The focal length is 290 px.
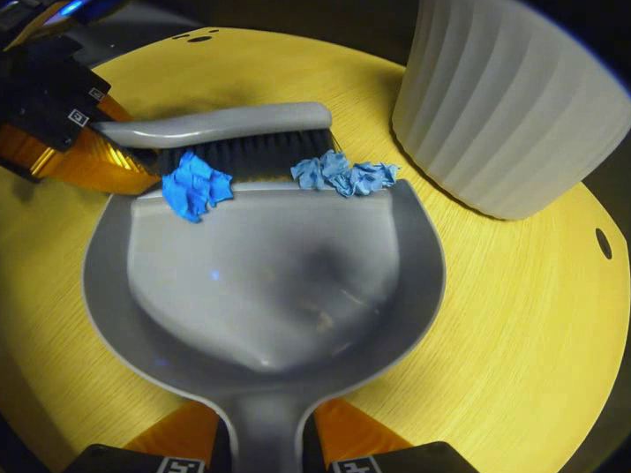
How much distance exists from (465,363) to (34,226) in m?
0.377

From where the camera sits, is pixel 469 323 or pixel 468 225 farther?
pixel 468 225

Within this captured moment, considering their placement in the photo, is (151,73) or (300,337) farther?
(151,73)

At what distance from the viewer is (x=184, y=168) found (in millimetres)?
163

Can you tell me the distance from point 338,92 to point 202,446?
1.217 feet

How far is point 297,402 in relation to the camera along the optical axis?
9.7 cm

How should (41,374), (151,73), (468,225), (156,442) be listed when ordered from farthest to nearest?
(151,73)
(468,225)
(41,374)
(156,442)

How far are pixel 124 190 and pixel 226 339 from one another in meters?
0.129

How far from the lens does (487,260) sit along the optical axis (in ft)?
0.630

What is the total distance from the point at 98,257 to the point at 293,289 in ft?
0.394

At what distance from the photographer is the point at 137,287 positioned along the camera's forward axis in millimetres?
147

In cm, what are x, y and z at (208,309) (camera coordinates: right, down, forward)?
(-6.1, 4.8, 14.9)

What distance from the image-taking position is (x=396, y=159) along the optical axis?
0.241m

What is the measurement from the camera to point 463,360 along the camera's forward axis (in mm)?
148

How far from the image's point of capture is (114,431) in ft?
0.322

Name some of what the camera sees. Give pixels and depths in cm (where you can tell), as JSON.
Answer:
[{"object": "pale blue wad", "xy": [346, 176], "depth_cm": 18.9}, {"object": "broom", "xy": [226, 129], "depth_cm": 15.5}, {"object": "dustpan", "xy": [261, 278], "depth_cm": 16.3}, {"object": "yellow table", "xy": [508, 329]}, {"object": "white ribbed garbage bin", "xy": [504, 92]}, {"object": "bright blue wad", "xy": [194, 189], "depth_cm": 16.8}]

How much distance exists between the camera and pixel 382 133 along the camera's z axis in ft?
0.853

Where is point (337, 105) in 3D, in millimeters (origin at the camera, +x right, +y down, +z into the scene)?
(31, -164, 281)
